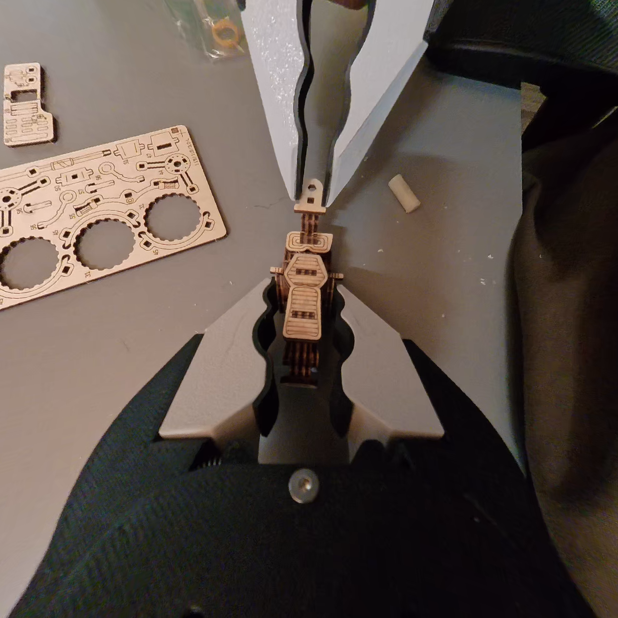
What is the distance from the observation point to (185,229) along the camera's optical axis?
163 millimetres

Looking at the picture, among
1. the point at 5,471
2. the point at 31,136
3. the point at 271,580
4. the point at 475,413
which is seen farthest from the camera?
the point at 31,136

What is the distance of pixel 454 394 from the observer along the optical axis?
0.07 m

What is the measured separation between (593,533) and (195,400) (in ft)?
0.51

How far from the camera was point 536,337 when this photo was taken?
0.14 metres

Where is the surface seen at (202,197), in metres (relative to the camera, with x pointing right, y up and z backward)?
(-0.068, 0.071, -0.166)

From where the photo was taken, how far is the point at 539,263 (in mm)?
153

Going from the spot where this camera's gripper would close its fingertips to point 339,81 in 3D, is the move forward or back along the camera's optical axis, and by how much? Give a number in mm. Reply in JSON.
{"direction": "forward", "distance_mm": 49}

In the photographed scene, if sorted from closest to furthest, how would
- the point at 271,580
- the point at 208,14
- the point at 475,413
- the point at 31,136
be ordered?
1. the point at 271,580
2. the point at 475,413
3. the point at 31,136
4. the point at 208,14

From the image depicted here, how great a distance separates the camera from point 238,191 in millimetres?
172

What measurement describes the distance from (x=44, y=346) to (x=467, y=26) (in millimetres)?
345

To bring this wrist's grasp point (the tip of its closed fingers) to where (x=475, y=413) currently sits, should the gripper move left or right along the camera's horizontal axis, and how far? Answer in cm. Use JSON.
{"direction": "right", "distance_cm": 4.4}

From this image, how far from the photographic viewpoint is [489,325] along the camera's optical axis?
16.2 cm

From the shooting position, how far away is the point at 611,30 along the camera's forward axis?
191 mm

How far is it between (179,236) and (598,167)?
27.7 cm

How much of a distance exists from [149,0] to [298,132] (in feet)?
0.78

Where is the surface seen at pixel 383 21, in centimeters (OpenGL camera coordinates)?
(2.5, 9.5, -8.6)

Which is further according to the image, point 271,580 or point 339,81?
point 339,81

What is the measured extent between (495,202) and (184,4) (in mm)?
286

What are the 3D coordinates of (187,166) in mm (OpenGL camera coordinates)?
(-80, 94, -171)

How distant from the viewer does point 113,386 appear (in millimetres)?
137

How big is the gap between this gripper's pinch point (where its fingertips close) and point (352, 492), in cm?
11.5

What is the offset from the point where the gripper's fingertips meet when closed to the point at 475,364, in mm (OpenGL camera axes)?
(100, -48, -3)

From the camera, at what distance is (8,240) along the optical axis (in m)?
0.15

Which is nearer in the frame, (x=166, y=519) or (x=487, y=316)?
(x=166, y=519)

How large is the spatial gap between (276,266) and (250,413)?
0.11m

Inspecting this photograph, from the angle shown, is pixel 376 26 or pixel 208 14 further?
pixel 208 14
